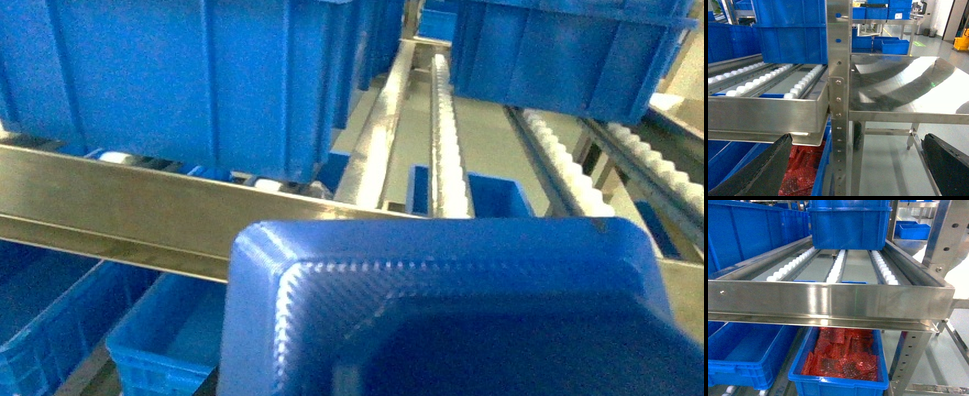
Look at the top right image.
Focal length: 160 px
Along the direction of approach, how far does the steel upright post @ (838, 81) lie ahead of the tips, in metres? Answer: 0.294 m
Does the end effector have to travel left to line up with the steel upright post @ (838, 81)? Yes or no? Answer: yes
